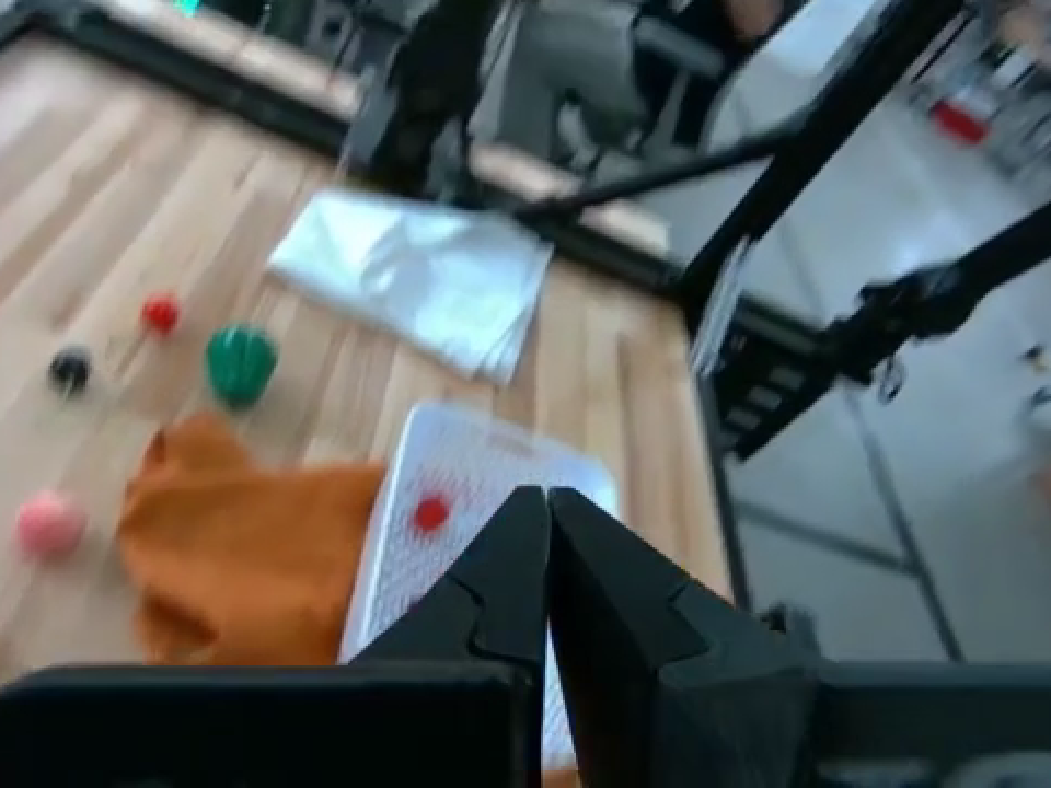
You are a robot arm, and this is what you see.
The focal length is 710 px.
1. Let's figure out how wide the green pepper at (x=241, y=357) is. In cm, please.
4.5 centimeters
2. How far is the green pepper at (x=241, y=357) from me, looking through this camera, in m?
0.481 meters
